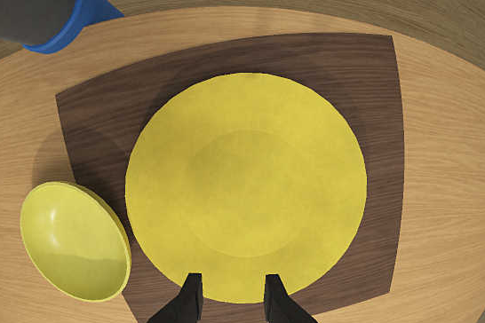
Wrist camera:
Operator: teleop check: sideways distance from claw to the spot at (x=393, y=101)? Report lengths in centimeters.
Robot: right: 16.1 centimeters
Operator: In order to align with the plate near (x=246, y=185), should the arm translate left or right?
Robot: right
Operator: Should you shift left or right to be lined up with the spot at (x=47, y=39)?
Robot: left
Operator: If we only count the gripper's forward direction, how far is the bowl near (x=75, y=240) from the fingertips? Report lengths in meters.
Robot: 0.113 meters
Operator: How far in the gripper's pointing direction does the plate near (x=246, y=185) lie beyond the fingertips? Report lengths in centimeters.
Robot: 11.6 centimeters
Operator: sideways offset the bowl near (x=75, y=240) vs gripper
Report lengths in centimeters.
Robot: left: 18.2 centimeters
